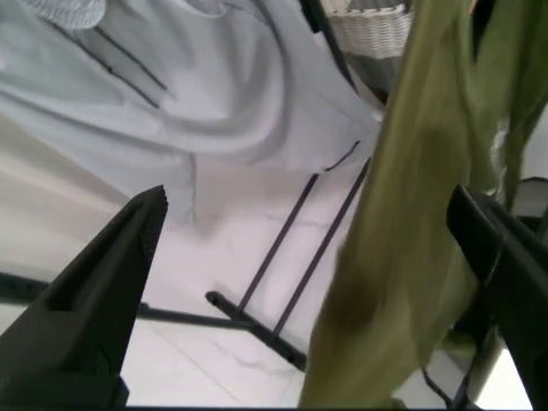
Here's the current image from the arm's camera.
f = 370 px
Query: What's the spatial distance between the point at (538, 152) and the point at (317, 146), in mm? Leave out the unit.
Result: 600
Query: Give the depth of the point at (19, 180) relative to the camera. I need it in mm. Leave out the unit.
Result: 1116
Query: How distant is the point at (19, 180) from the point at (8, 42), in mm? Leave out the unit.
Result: 797
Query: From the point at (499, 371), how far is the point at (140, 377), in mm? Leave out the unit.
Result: 1243
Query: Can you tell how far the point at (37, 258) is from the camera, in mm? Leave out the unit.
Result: 1262
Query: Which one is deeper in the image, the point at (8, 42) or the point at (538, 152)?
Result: point at (538, 152)
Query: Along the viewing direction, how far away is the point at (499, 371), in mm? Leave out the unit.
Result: 274
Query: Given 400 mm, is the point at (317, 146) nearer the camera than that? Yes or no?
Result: no
